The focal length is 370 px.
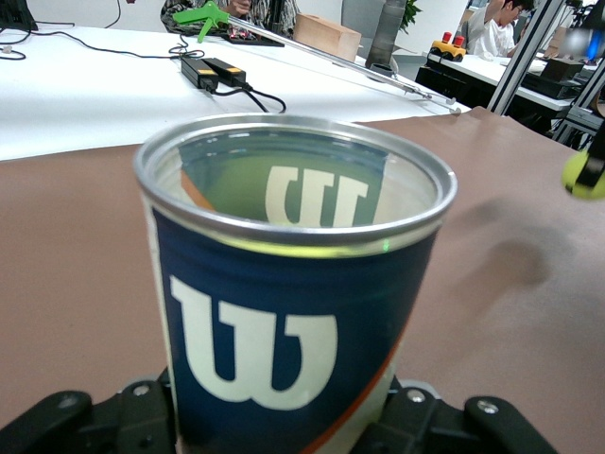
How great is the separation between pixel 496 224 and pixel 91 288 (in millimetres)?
494

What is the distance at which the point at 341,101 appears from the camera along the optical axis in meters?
0.82

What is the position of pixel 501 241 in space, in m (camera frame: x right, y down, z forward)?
(0.257, 0.014, 0.477)

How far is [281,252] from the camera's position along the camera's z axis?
0.233ft

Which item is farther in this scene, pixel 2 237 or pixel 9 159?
pixel 9 159

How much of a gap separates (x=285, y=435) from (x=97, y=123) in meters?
0.56

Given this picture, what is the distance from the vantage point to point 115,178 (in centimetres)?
41.8

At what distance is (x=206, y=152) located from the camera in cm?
11.6

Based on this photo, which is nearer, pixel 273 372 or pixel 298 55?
pixel 273 372

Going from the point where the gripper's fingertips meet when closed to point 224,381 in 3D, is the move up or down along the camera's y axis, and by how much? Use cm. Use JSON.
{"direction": "up", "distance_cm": 2.5}

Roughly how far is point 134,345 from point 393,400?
8.52 inches

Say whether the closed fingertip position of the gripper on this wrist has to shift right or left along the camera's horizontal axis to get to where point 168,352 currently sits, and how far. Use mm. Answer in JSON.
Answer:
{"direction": "left", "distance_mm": 28}

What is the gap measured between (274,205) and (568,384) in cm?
33.0

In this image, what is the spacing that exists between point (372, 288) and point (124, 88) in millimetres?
710

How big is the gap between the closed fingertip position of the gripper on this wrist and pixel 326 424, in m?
0.07

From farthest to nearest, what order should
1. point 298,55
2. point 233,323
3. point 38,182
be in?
1. point 298,55
2. point 38,182
3. point 233,323

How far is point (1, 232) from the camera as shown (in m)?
0.32

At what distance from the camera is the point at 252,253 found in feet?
0.23

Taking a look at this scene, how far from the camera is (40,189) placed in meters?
0.38

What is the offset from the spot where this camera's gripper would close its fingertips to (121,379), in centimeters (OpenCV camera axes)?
(-11.2, 3.7, 7.8)

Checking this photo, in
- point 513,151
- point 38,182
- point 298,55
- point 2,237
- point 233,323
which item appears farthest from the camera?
point 298,55

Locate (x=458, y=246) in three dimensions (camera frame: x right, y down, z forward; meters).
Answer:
(0.189, 0.019, 0.450)

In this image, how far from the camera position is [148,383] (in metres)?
0.12

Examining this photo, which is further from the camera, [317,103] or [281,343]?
[317,103]

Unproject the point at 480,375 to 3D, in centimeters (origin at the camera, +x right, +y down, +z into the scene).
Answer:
(14.6, 12.1, 30.3)

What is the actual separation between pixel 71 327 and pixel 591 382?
0.43 metres

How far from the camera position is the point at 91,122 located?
52.4 cm
